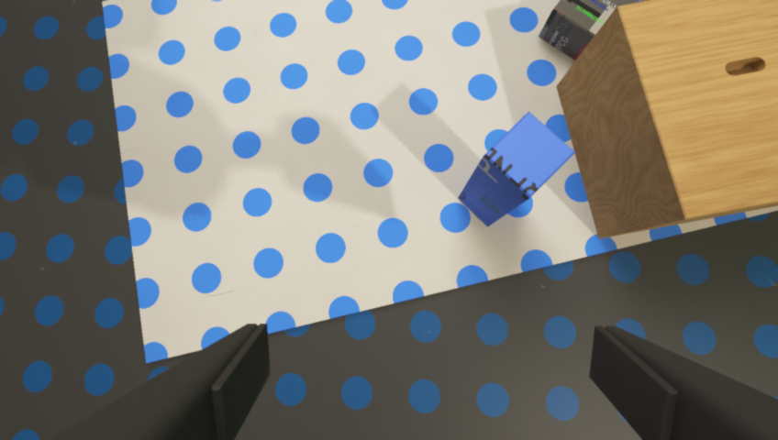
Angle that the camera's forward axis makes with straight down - 10 deg
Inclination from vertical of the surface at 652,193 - 0 deg
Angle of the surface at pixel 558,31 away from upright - 0 deg
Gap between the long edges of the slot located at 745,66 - 0.6 cm
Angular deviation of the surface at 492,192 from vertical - 0 deg
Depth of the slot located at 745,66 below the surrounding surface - 0.6 cm
